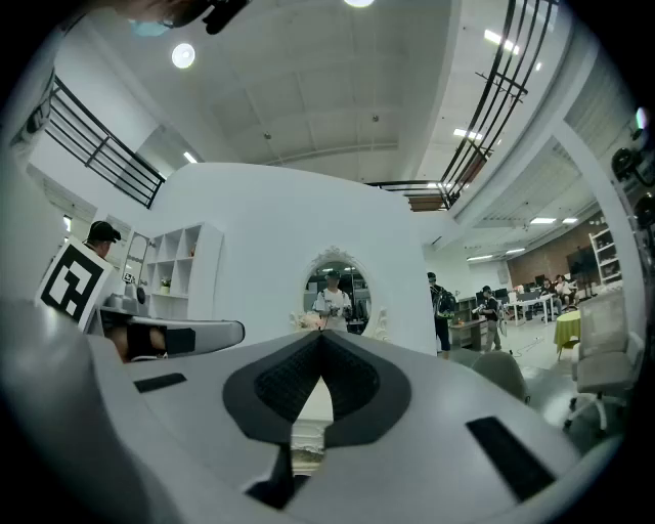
The camera depth at pixel column 415, row 155 is 3.42 m.
Along the camera's viewing axis, pixel column 242, row 250 is 1.19 m out.
Measured point to point, pixel column 296, row 279 and pixel column 415, row 155 are 4.62 m apart.
Measured from the camera, pixel column 274, row 122 is 3.17 m away.
In the real scene, pixel column 197, row 206 and pixel column 302, row 132 are separated by 3.62 m, point to point.
A straight line from pixel column 274, row 122 to pixel column 444, row 185 would be 4.49 m long.
Measured from the camera, the farther of pixel column 197, row 206 and pixel column 444, row 185 is pixel column 444, row 185.
